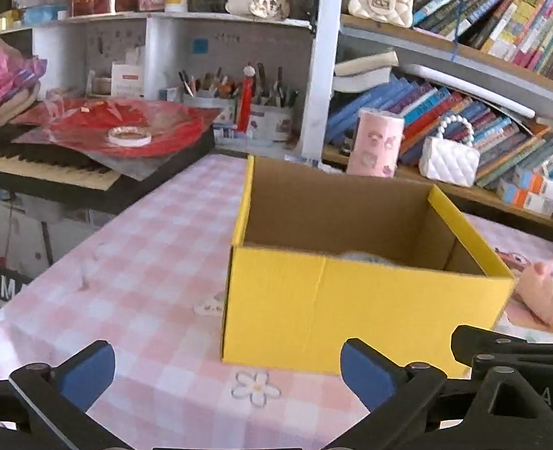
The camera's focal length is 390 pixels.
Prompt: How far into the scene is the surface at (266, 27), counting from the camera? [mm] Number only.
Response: 955

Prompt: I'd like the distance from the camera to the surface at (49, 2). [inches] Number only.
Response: 33.5

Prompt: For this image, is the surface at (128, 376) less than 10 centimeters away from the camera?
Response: Nope

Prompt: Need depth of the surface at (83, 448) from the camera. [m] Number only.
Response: 0.054

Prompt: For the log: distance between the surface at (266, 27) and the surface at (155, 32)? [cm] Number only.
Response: 30.8

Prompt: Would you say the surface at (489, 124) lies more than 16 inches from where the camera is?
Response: Yep

